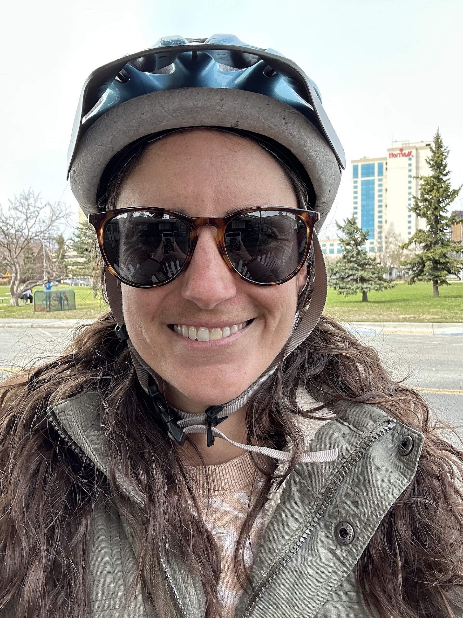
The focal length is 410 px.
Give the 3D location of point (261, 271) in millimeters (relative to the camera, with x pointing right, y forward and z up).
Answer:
(83, 1147, 104)

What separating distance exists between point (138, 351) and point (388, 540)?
903 mm

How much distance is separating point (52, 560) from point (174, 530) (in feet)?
1.05

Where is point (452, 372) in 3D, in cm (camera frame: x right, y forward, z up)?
(353, 652, -101)

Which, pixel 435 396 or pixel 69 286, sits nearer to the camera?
pixel 435 396

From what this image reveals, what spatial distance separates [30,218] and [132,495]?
2221 centimetres

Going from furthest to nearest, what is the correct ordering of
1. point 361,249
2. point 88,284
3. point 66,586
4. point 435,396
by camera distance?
point 361,249 > point 435,396 > point 88,284 > point 66,586

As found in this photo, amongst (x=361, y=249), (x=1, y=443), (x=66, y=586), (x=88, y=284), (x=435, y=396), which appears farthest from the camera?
(x=361, y=249)

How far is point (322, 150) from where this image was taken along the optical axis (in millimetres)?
1326

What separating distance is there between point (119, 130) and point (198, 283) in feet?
1.77

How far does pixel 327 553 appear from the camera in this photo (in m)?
1.11

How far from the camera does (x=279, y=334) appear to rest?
4.04 ft

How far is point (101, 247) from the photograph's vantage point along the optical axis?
121 centimetres

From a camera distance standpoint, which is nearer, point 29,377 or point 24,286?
point 29,377

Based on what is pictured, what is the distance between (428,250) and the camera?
19.8 meters

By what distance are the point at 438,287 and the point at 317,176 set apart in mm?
19706

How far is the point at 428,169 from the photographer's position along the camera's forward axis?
2091cm

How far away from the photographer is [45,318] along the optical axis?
46.9 ft

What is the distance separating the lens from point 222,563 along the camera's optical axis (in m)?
1.15

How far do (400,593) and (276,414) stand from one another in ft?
1.96

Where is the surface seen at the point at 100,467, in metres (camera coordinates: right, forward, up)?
(-0.37, 1.13, -0.44)

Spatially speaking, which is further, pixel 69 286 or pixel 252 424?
pixel 69 286

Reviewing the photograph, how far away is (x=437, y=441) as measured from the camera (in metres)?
1.43
